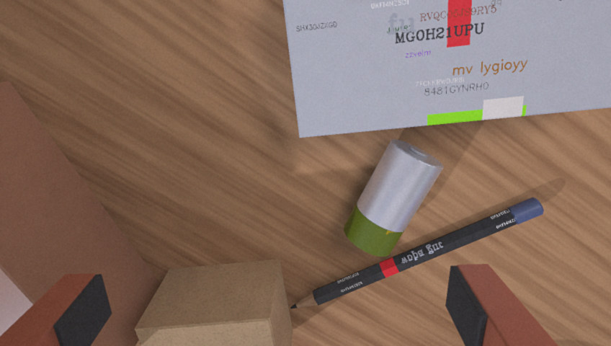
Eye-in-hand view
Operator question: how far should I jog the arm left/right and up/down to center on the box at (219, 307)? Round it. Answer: 3 centimeters left; 6 centimeters down.
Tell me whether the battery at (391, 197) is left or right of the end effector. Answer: Right.
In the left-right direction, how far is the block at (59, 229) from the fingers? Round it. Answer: 10 centimeters left.
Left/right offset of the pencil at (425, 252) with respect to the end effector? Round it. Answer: 7 centimeters right.
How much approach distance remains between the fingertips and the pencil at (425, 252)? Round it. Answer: 8 centimeters.
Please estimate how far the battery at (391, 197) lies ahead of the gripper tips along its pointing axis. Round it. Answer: 6 centimeters.
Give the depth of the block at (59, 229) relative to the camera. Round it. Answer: 17 centimeters.
